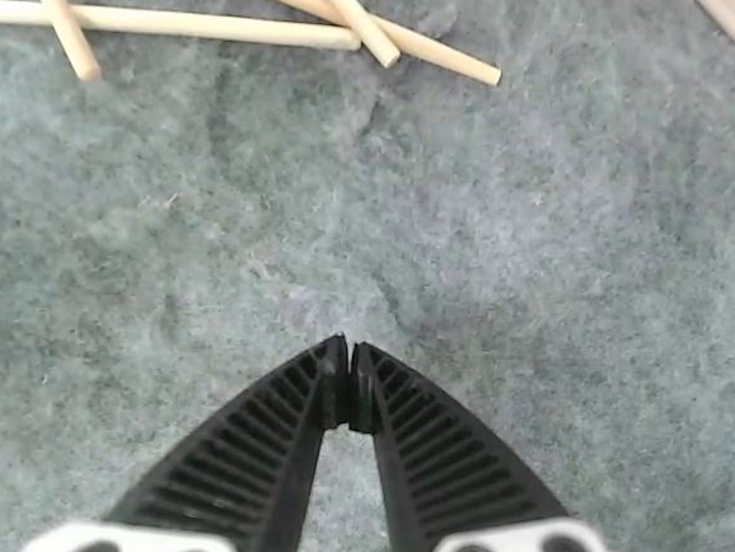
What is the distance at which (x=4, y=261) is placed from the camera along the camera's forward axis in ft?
0.51

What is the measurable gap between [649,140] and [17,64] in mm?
176

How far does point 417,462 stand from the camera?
95mm

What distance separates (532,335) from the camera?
166 mm

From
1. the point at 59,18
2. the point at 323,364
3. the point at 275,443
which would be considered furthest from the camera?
the point at 59,18

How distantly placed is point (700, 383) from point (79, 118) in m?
0.19

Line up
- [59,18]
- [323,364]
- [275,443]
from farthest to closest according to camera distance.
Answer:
1. [59,18]
2. [323,364]
3. [275,443]

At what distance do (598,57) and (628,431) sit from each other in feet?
0.36

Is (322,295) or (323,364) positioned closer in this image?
(323,364)

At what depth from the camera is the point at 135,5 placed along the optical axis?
6.09 inches

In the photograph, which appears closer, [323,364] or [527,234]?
[323,364]

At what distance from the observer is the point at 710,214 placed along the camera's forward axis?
0.17 metres

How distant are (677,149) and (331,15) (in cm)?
10.7

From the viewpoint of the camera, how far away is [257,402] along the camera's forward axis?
10.8cm

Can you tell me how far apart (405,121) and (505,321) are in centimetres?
6.4

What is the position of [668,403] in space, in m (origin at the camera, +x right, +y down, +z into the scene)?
(0.090, 0.038, 0.170)

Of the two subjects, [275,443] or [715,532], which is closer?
[275,443]

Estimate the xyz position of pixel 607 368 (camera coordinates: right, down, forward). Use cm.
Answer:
(7.1, 2.7, 16.8)

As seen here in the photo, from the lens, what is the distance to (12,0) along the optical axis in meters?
0.15

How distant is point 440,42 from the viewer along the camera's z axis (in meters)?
0.16

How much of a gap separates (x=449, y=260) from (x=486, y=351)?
0.094 ft

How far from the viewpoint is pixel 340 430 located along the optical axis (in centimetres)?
16.1

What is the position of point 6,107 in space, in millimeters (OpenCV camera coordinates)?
(-94, -44, 154)
